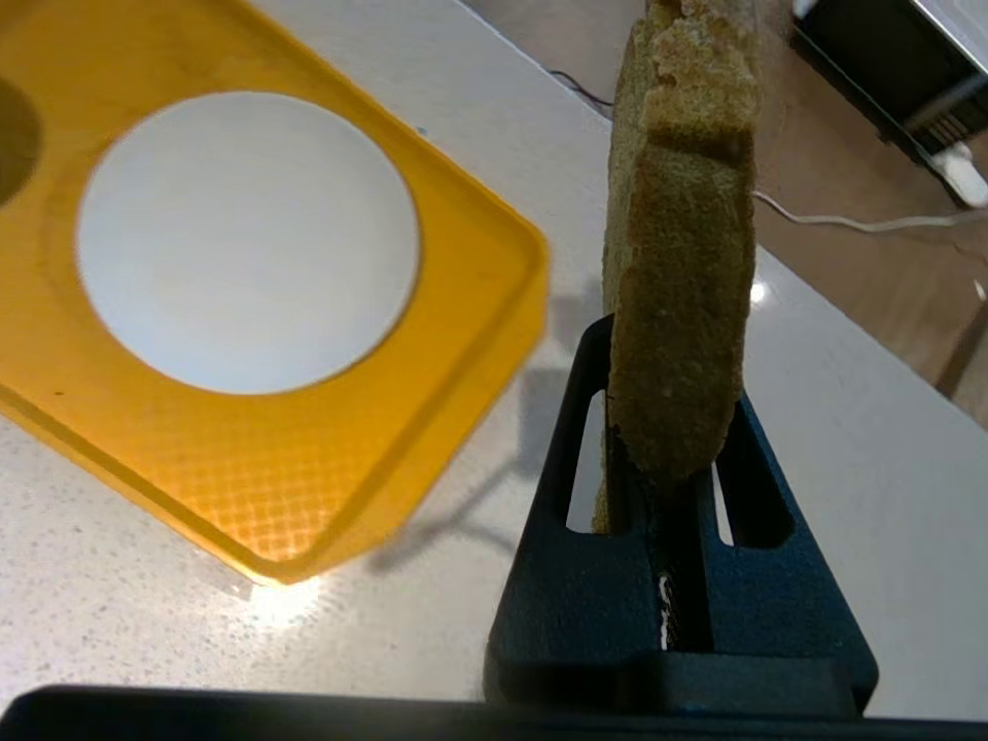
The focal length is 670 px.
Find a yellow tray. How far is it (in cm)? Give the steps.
Location: (286, 477)
Opposite edges: (47, 442), (309, 52)
Size in the image = √((309 − 47)² + (442 − 52)²) = 470 px
Physical size ≈ 31.0 cm
Depth = focal length × physical size ÷ size in the image = 670 × 31.0 ÷ 470 = 44.2 cm
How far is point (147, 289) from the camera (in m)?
0.420
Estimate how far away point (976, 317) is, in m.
1.671
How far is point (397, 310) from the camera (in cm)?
45.3
